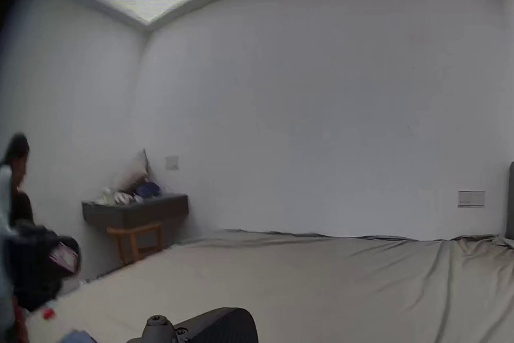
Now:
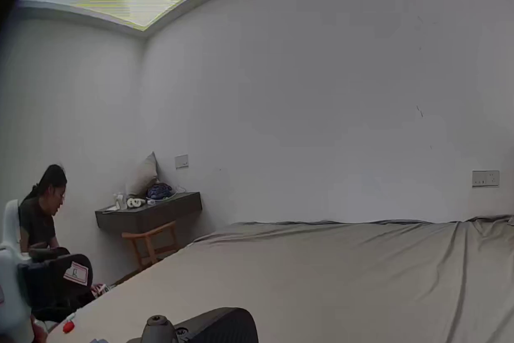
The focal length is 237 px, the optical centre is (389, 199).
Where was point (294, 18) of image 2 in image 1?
[296, 30]
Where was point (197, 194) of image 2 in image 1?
[185, 197]
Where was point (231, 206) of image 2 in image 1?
[218, 212]
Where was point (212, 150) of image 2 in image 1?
[204, 154]
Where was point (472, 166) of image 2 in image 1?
[458, 186]
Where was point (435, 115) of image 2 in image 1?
[425, 135]
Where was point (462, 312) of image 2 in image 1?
[447, 324]
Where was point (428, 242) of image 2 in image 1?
[413, 258]
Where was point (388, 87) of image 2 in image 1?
[381, 105]
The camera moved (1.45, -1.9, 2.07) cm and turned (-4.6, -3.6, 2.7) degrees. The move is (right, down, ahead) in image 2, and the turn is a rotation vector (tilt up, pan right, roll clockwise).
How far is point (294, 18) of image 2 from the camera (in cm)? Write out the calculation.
In image 1: (296, 30)
Lens distortion: too large to triangulate
Estimated depth ≈ 117.7 cm
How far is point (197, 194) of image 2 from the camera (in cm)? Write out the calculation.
In image 1: (185, 197)
Lens distortion: too large to triangulate
Estimated depth ≈ 141.2 cm
